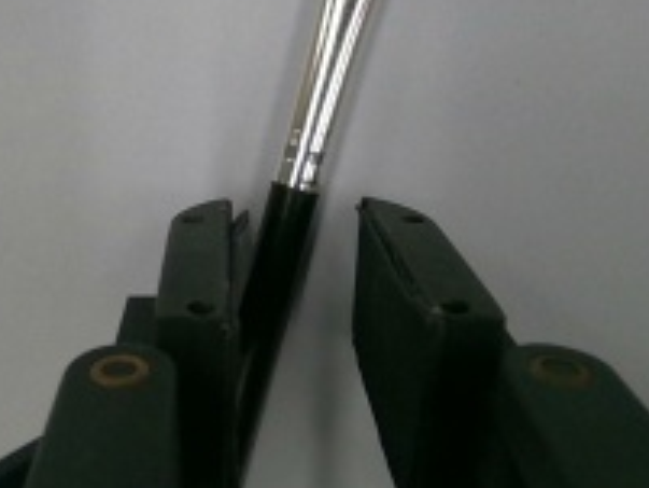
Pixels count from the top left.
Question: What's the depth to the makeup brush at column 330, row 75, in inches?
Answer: Maybe 4.2 inches.

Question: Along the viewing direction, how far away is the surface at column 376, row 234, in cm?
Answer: Looks like 8.9 centimeters.

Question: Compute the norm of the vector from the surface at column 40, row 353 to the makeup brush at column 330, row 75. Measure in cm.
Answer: That's roughly 6.7 centimeters.

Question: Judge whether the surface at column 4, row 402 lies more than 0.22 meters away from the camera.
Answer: No.

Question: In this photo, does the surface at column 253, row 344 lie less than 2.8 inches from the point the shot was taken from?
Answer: No.

